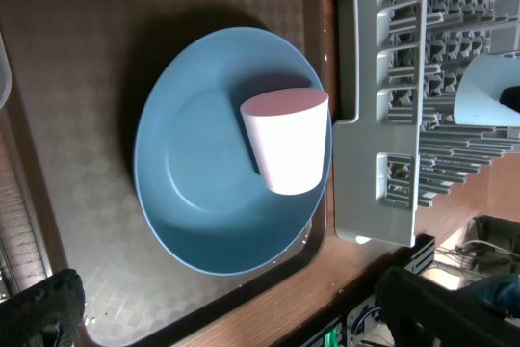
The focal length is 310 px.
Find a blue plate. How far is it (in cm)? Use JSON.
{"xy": [224, 225], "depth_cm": 30.8}
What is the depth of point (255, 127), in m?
0.262
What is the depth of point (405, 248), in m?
0.576
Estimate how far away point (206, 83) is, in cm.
27.2
